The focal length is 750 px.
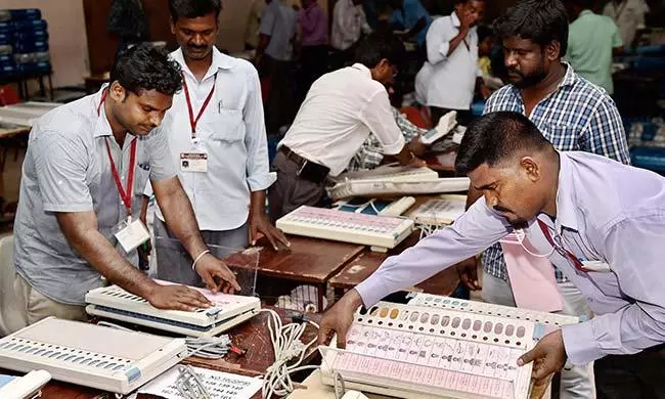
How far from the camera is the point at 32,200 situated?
2.15 metres

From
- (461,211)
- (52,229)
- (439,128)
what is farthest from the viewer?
(439,128)

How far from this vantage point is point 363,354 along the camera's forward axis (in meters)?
1.68

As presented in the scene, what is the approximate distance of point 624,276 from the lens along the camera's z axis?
1.52 metres

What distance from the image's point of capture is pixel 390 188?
318 centimetres

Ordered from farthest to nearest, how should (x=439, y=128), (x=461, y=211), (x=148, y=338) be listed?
(x=439, y=128)
(x=461, y=211)
(x=148, y=338)

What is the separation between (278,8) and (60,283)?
628cm

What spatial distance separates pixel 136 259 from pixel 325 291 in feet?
2.03

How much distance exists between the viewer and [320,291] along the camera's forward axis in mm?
2416

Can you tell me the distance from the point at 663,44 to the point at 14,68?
613 centimetres

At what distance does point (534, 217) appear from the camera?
160 cm

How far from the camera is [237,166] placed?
9.13 feet

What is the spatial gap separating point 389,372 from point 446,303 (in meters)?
0.41

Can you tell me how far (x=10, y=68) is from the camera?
6301mm

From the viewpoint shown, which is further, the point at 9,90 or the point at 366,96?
the point at 9,90

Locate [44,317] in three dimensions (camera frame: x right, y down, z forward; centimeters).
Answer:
(-84, 34, 219)

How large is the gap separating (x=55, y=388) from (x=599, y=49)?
188 inches

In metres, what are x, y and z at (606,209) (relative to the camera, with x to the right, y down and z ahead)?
(0.55, 0.02, 1.52)

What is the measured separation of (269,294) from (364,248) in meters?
0.37

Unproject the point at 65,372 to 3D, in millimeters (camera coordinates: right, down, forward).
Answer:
(-588, 382, 1663)

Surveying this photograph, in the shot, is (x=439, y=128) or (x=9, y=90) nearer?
(x=439, y=128)

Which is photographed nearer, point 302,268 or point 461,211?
point 302,268

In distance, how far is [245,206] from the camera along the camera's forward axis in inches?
112
